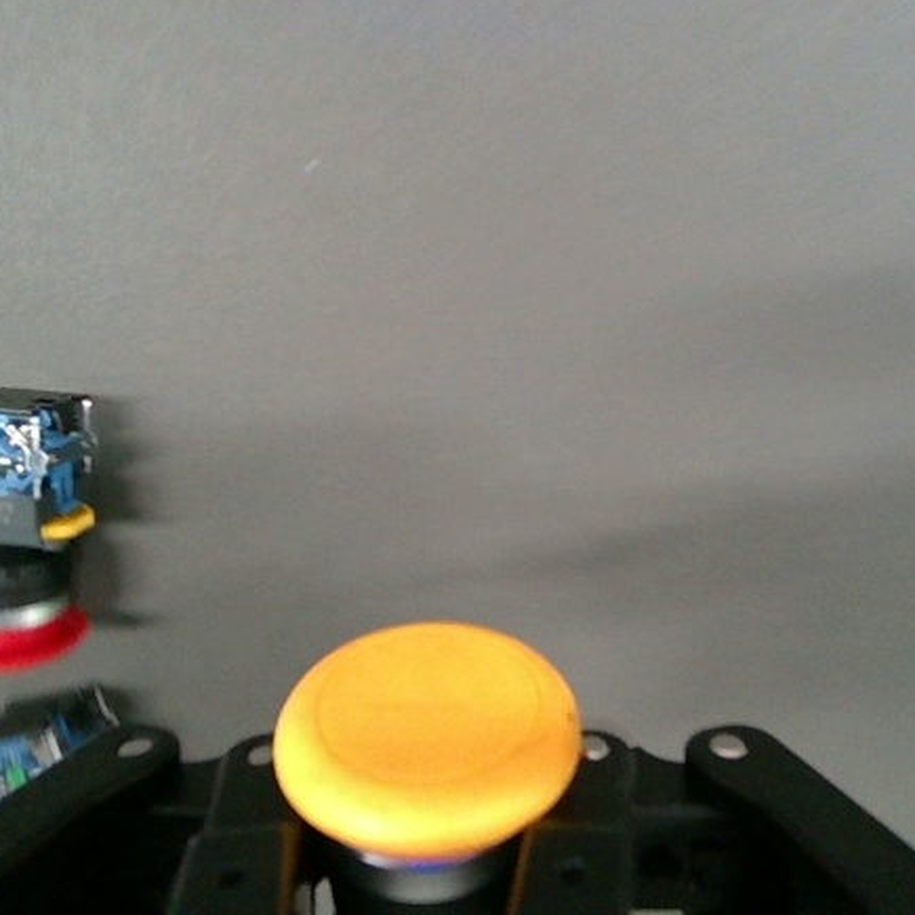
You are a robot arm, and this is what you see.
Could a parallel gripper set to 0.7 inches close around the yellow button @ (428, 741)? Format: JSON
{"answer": false}
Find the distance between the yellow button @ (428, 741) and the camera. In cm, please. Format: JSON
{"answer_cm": 10}
